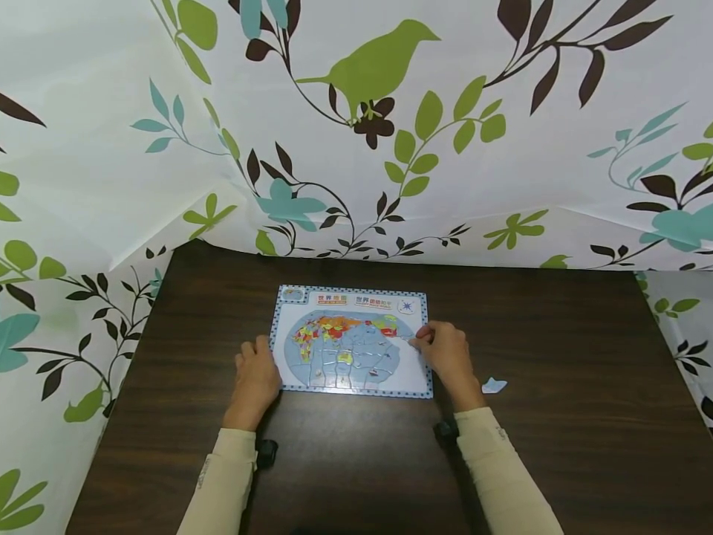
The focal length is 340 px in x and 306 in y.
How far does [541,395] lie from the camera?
603 mm

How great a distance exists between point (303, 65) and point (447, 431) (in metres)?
0.561

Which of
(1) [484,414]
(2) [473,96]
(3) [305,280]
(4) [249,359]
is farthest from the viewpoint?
(3) [305,280]

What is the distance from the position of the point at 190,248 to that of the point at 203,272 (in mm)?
78

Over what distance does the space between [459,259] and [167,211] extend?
52.8cm

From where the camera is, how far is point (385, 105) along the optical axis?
0.324m

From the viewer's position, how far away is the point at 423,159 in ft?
1.285

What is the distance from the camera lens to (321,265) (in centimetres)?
74.9

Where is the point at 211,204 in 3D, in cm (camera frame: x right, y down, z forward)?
(-23.6, -11.4, 54.4)

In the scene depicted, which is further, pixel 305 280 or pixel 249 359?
pixel 305 280

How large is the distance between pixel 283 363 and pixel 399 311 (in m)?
0.247

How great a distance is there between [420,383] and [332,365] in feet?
0.519

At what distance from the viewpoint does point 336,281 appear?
71.3cm

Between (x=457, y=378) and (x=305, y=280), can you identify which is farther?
(x=305, y=280)

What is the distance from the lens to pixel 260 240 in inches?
26.41

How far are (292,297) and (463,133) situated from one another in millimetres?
460

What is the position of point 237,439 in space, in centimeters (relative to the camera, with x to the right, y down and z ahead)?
(-15.7, 25.1, 44.1)

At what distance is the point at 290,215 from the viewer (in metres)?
0.502

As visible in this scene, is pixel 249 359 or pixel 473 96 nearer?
pixel 473 96

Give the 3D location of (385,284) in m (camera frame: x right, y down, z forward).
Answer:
(0.060, 0.039, 0.722)

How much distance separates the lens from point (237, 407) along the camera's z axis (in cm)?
47.7

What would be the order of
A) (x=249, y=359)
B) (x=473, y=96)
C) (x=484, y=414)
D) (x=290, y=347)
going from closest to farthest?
(x=473, y=96) → (x=484, y=414) → (x=249, y=359) → (x=290, y=347)

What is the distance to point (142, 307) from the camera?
0.632m
